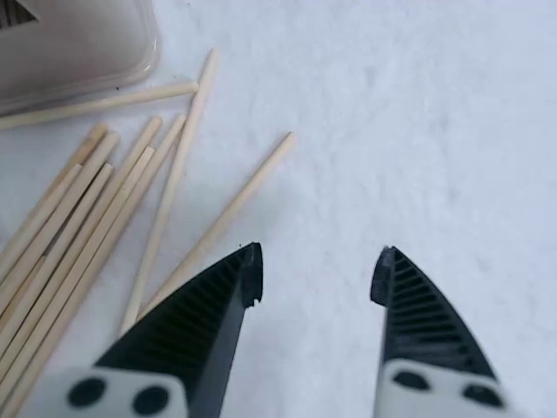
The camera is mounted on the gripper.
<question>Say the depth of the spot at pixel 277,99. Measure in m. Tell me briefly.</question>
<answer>Around 0.210 m.</answer>
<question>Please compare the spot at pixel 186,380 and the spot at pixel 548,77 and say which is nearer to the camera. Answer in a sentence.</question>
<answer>Pretty sure it's the spot at pixel 186,380.</answer>
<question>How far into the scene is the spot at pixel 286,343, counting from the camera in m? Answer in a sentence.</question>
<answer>The camera is 0.193 m from the spot at pixel 286,343.</answer>
